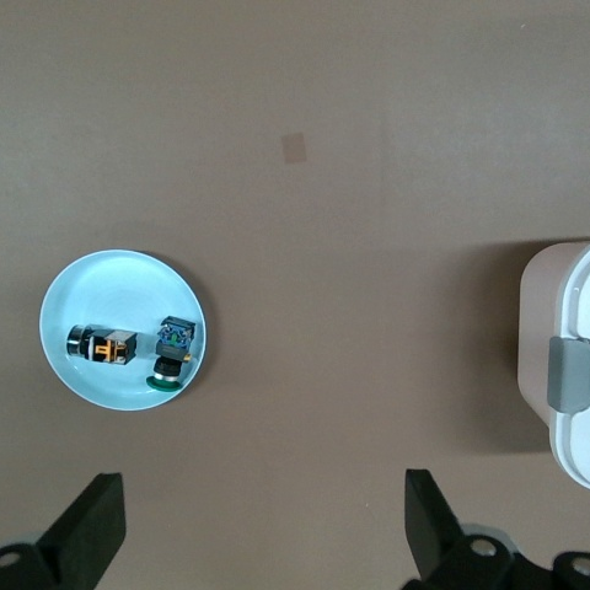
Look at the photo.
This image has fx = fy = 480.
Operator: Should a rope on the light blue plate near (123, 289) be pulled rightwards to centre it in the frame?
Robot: yes
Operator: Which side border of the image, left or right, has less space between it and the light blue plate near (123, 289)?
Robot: left
